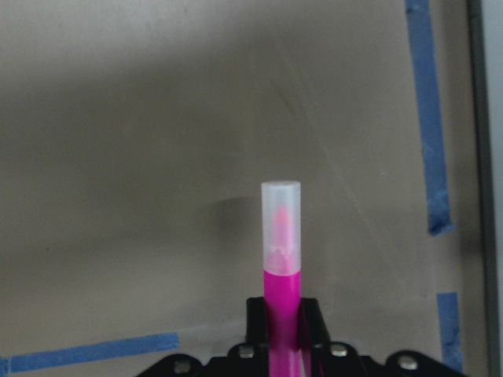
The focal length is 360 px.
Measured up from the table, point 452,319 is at 0 mm.
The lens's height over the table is 169 mm.
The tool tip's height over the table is 24 mm.
